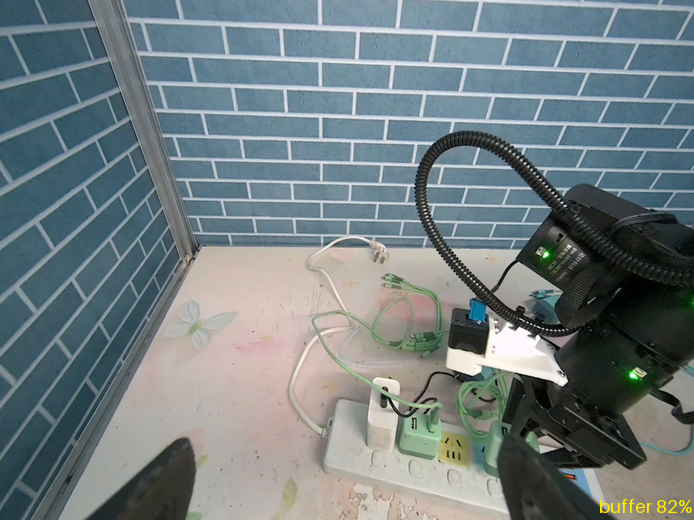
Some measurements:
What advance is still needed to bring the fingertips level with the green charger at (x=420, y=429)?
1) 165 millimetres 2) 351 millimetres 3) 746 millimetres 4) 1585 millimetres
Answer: 1
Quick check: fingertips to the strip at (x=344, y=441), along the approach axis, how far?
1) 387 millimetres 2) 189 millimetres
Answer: 2
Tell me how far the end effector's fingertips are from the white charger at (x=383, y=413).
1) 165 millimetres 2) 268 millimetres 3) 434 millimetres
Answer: 2
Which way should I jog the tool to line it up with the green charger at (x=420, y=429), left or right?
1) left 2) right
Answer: 2
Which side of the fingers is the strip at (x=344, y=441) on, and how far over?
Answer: right: 5 millimetres
